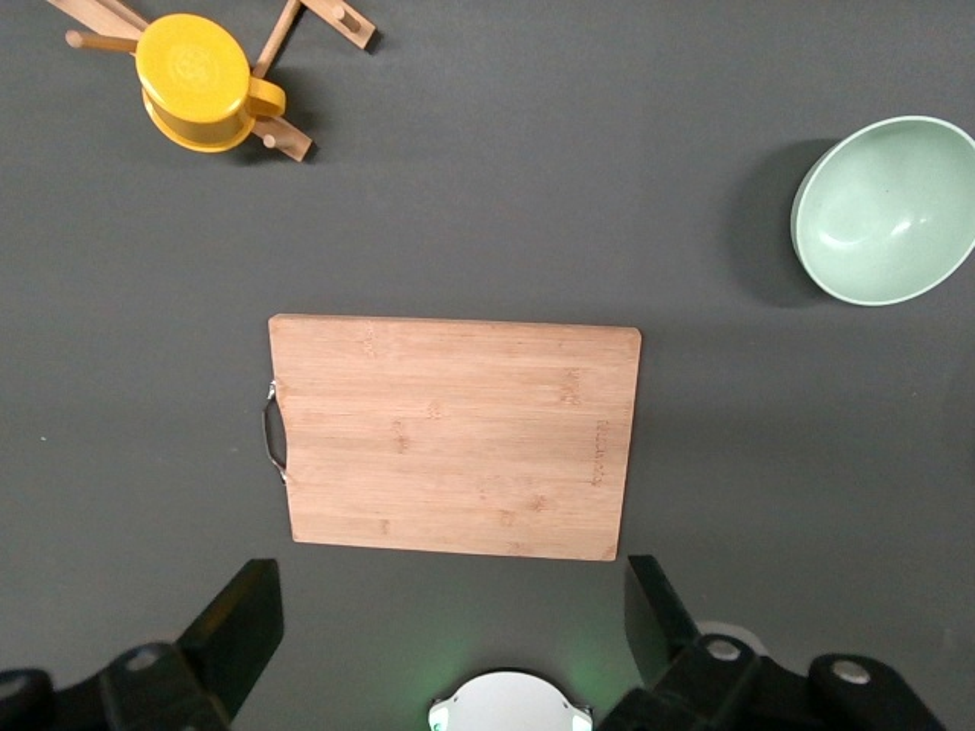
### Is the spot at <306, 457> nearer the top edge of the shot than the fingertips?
Yes.

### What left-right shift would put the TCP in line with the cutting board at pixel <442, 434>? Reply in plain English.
The side-to-side move that centers the gripper on the cutting board at pixel <442, 434> is 3.7 centimetres to the left.

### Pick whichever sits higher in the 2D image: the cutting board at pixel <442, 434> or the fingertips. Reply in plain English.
The cutting board at pixel <442, 434> is higher in the 2D image.

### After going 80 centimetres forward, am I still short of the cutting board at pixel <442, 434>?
No.

